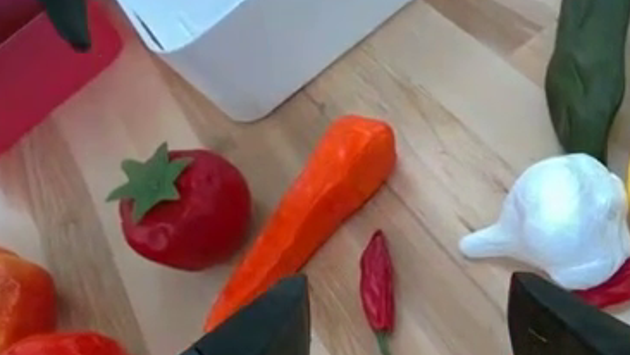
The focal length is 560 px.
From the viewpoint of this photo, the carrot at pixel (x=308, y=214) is 294 mm away.
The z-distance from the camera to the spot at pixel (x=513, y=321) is 97 mm.
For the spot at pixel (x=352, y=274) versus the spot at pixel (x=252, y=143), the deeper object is the spot at pixel (x=252, y=143).
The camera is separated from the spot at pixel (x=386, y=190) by 308 mm.
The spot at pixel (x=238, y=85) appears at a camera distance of 346 mm.
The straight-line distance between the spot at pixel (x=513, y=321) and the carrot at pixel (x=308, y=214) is 200 mm.
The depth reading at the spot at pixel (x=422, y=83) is 337 mm.
